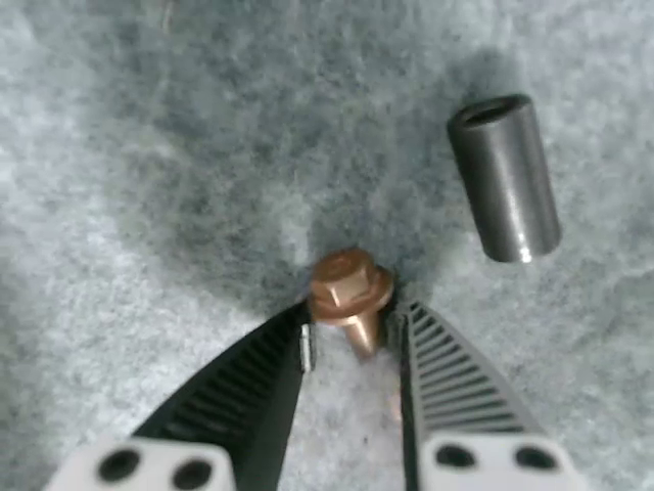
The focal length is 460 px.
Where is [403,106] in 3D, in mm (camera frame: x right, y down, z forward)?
(17, -30, 101)

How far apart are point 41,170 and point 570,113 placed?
11.7 cm

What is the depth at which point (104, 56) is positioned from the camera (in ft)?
0.29

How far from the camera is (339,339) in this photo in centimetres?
12.0

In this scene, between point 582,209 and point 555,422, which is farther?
point 555,422

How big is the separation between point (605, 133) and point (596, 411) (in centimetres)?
8.4

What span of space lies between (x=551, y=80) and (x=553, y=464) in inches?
3.12

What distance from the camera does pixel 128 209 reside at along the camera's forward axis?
0.330 ft

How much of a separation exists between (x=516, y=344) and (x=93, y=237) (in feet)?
0.36

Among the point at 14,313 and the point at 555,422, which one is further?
the point at 555,422

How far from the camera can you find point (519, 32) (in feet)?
0.33

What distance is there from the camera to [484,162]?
4.05 inches

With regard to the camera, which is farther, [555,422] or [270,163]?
[555,422]

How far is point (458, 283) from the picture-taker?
0.390 ft

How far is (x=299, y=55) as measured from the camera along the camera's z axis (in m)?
0.10

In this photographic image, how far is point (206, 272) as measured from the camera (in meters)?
0.11

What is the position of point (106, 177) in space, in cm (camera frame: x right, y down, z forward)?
(-4.6, -1.4, 9.8)

